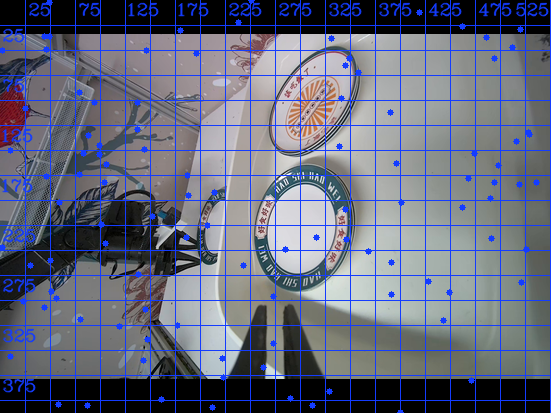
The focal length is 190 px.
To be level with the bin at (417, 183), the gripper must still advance 141 millimetres.
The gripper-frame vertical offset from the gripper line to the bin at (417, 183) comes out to 8 millimetres up.
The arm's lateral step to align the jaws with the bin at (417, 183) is 164 millimetres to the right.
